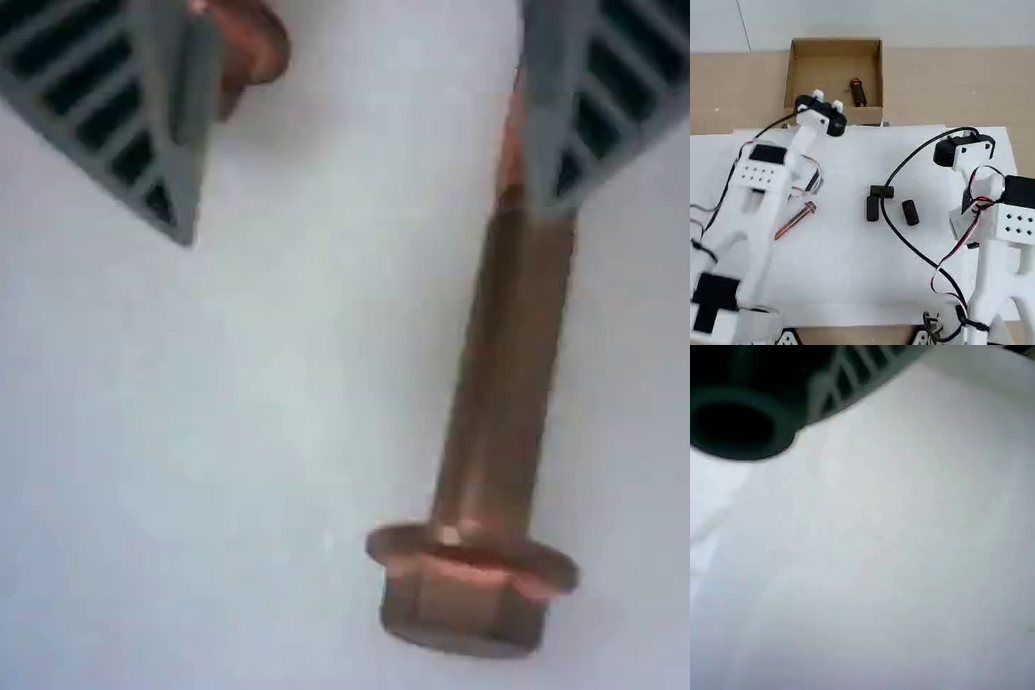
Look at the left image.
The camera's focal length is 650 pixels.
The camera sees pixel (210, 238) at a depth of 5 cm.
The camera sees pixel (232, 221) at a depth of 5 cm.
The camera sees pixel (445, 62) at a depth of 6 cm.
The camera sees pixel (657, 197) at a depth of 5 cm.
The camera sees pixel (225, 187) at a depth of 5 cm.
The camera sees pixel (446, 99) at a depth of 6 cm.
As the crow flies, pixel (445, 62) to pixel (446, 264) is 2 cm.
Pixel (446, 264) appears at a camera distance of 5 cm.
